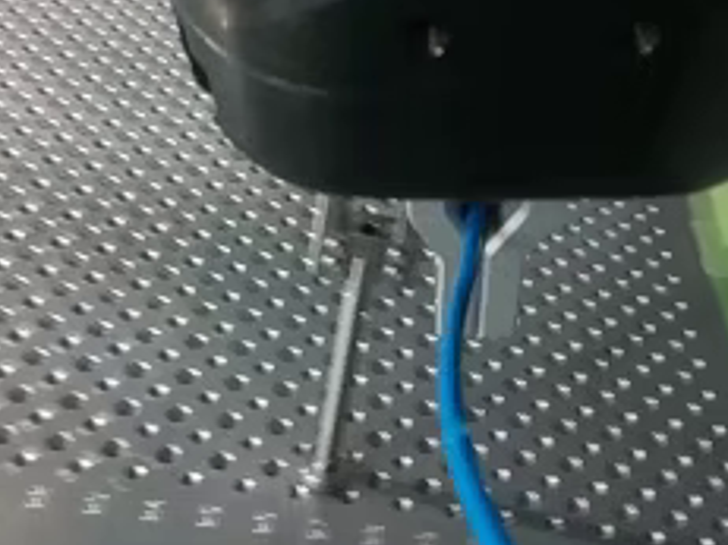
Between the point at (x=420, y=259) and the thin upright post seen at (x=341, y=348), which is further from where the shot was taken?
point at (x=420, y=259)

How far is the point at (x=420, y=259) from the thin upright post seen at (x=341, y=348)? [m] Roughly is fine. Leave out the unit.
0.16

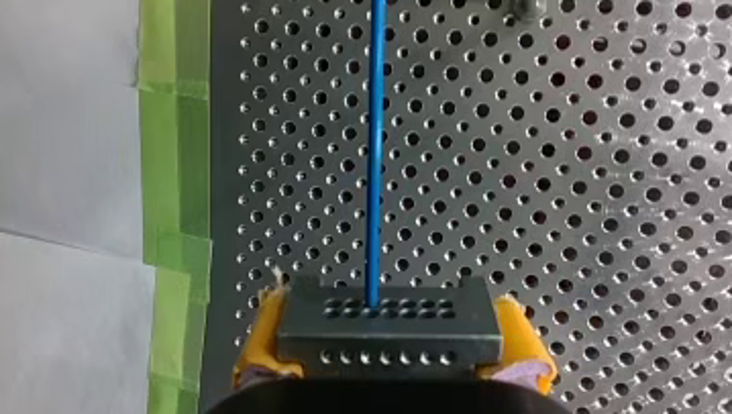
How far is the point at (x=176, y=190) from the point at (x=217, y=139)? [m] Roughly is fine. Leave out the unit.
0.05

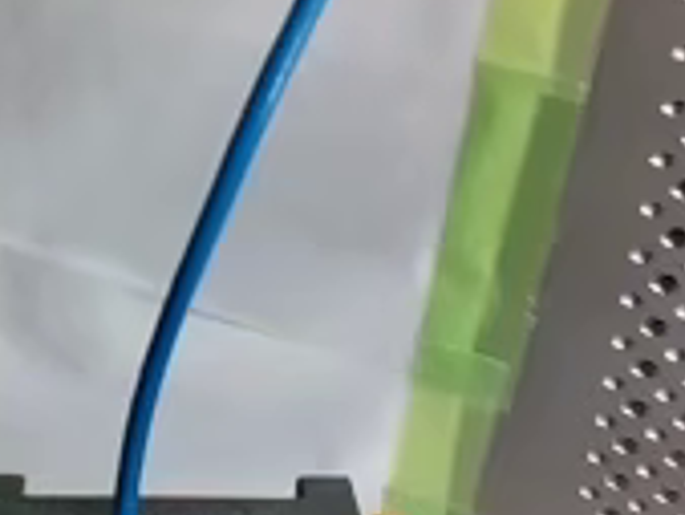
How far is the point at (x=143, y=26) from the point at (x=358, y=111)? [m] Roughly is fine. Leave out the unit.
0.10

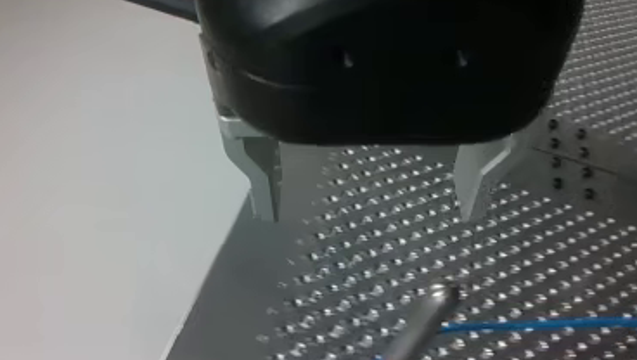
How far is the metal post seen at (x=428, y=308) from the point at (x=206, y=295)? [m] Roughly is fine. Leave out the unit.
0.19

